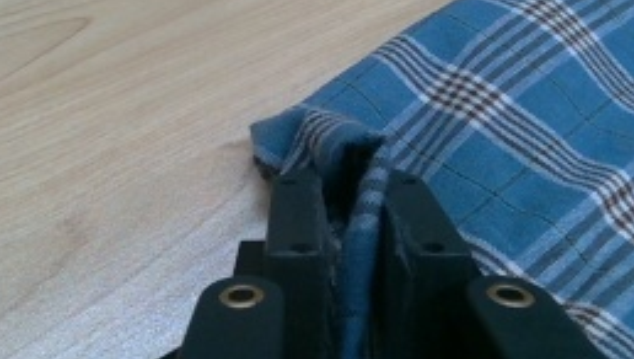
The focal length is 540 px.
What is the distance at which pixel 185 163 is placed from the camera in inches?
4.88

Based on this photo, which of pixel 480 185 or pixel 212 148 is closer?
pixel 480 185

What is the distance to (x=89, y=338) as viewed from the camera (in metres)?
0.101

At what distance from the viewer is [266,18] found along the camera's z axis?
152 mm

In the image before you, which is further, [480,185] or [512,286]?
[480,185]

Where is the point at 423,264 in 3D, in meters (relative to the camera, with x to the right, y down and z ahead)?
(0.015, 0.012, 0.074)

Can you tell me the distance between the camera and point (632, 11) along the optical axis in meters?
0.152

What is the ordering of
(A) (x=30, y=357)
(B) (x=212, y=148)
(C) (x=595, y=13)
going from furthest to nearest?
(C) (x=595, y=13) > (B) (x=212, y=148) > (A) (x=30, y=357)

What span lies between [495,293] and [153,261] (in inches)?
2.75

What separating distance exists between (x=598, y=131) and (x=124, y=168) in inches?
4.20

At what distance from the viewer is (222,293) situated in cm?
7.1

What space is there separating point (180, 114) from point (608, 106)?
101 millimetres

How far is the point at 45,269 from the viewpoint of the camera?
0.354ft

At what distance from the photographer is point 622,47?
142mm

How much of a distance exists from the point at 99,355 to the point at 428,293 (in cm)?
6.5

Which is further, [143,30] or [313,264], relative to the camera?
[143,30]

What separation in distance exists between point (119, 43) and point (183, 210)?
57mm

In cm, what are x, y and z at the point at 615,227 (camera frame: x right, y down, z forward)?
(5.6, 0.9, 10.3)

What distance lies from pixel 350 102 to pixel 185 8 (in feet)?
0.212

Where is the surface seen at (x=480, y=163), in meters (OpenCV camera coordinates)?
(0.033, -0.003, 0.109)

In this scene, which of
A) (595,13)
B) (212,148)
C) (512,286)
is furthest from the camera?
(595,13)

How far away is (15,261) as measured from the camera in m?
0.108

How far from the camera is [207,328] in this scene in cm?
6.4
